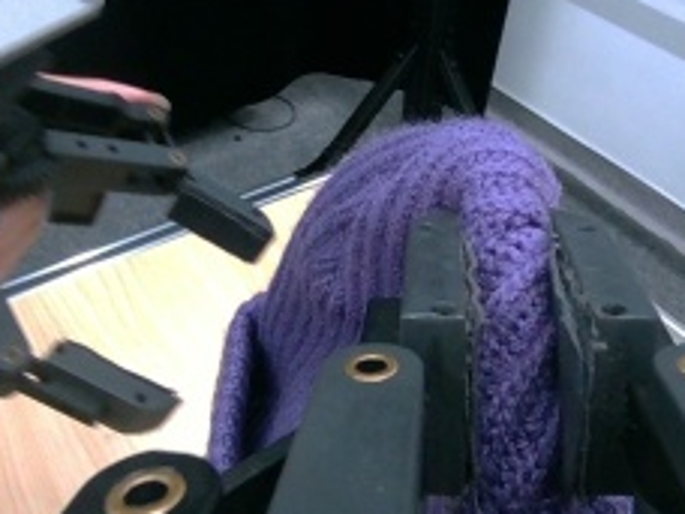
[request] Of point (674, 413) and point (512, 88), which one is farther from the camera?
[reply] point (512, 88)
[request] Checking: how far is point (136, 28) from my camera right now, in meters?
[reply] 1.53 m
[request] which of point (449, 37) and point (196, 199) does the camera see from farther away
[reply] point (449, 37)
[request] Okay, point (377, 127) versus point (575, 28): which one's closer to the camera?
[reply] point (575, 28)
